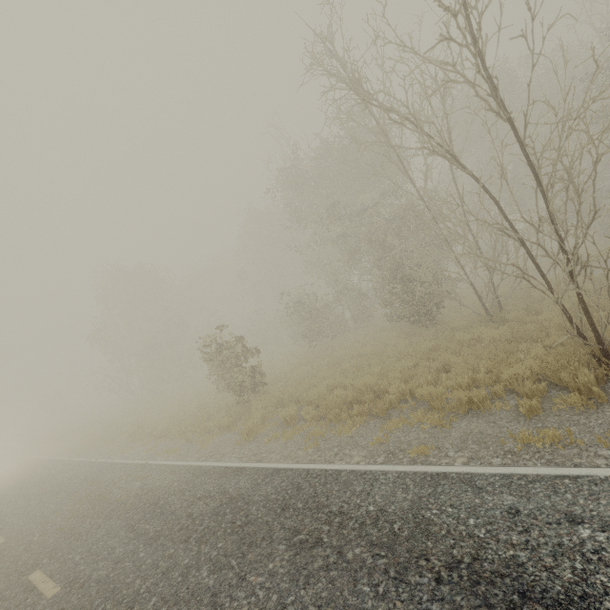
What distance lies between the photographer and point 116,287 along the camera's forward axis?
32906 millimetres

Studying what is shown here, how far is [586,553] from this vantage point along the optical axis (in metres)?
2.83

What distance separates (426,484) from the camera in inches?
178

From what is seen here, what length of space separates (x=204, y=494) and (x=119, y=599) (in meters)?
2.32

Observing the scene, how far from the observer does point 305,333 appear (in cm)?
2111

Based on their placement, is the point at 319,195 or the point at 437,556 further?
the point at 319,195

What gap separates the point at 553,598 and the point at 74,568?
7363 millimetres

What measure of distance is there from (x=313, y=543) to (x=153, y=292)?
34490mm

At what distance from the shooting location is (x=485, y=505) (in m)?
3.77

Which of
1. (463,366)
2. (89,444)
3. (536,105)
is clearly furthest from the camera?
(536,105)

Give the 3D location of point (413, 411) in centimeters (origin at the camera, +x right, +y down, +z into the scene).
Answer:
(262, 257, 738)

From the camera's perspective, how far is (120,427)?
18812 millimetres

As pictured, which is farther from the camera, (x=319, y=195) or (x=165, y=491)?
(x=319, y=195)

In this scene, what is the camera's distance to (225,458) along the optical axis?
8.66 m

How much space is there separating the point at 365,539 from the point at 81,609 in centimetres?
434

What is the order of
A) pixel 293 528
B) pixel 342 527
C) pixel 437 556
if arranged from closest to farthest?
pixel 437 556 < pixel 342 527 < pixel 293 528

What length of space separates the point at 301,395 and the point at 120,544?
22.5 feet

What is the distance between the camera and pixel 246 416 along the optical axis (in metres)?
11.5

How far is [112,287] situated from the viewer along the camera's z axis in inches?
1303

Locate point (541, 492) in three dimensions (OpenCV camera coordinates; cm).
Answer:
(286, 226, 369)

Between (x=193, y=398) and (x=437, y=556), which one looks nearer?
(x=437, y=556)

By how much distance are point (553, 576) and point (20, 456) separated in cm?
3326

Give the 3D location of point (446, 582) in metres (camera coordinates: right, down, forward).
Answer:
(1.39, 2.74, 3.01)
